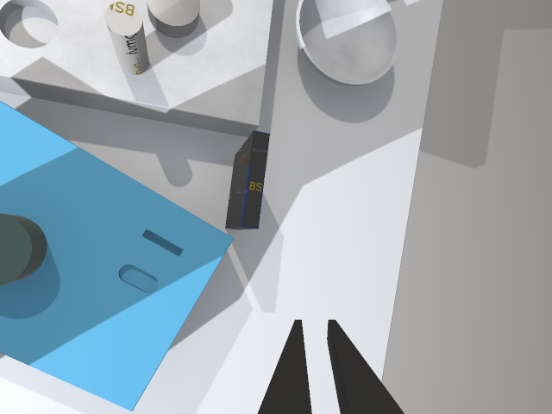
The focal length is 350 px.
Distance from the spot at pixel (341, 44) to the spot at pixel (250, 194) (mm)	202
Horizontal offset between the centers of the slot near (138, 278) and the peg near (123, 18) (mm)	152
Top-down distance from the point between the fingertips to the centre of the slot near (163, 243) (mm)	59
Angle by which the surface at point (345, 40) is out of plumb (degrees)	90
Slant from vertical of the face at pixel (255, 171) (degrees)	90
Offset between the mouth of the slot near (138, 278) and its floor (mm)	4
